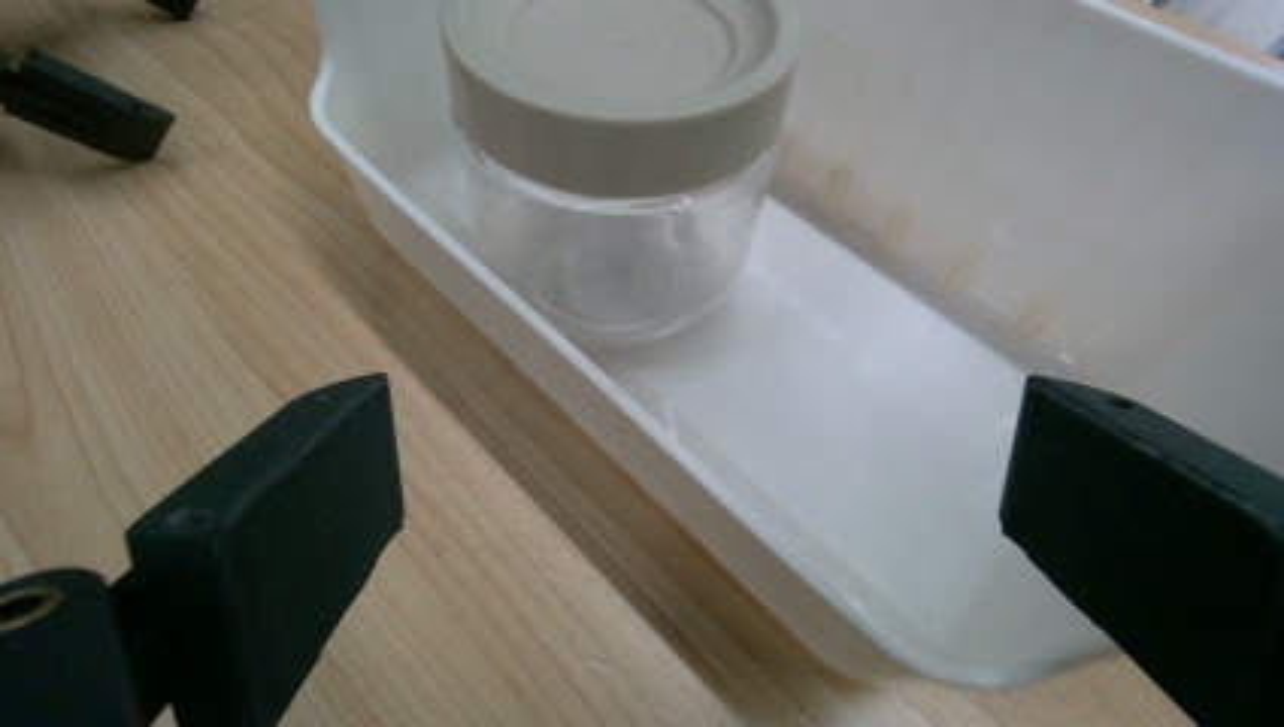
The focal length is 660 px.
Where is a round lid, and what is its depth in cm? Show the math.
Position in the image: (616, 95)
Endpoints: (452, 98), (785, 98)
Size in pixels = 785 − 452 = 333 px
Actual size ≈ 6.9 cm
Distance = focal length × actual size ÷ size in pixels = 660 × 6.9 ÷ 333 = 13.7 cm
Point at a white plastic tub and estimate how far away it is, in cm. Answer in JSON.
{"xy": [1022, 219], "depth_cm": 19.2}
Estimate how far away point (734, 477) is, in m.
0.181
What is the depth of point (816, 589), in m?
0.117
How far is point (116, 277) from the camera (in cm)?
20.9
